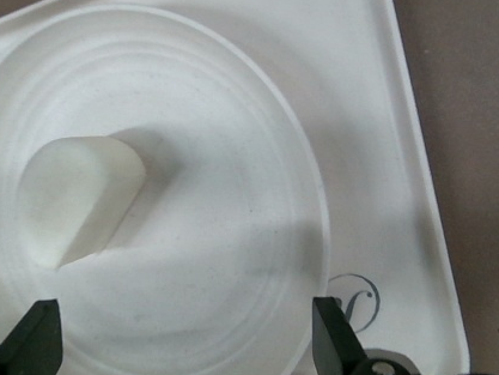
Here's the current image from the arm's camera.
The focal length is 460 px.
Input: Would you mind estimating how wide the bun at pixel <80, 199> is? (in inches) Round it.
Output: 2
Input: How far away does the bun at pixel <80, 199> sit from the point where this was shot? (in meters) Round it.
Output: 0.19
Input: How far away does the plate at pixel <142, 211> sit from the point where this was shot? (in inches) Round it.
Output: 9
